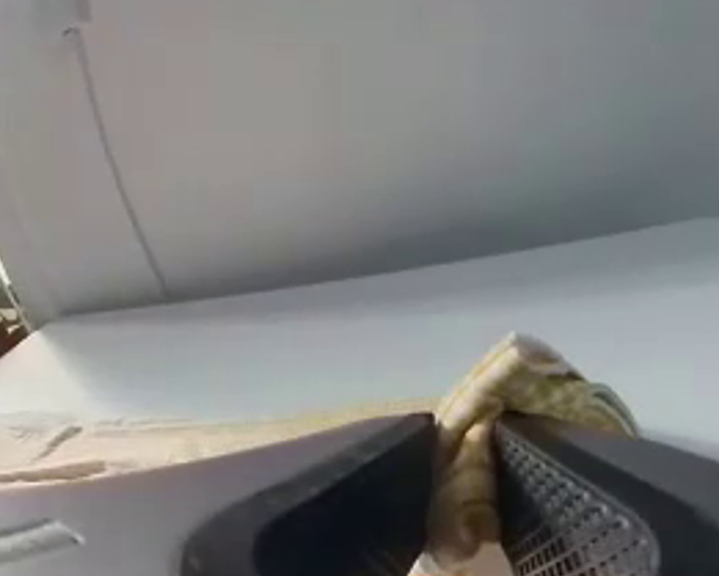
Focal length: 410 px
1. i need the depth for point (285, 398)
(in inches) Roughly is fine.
15
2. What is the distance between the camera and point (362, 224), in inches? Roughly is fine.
24
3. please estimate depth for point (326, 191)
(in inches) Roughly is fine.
23
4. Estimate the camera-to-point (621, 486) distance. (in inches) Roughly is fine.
3
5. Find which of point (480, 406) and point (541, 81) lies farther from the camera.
point (541, 81)
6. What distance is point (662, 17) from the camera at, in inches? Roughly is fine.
15
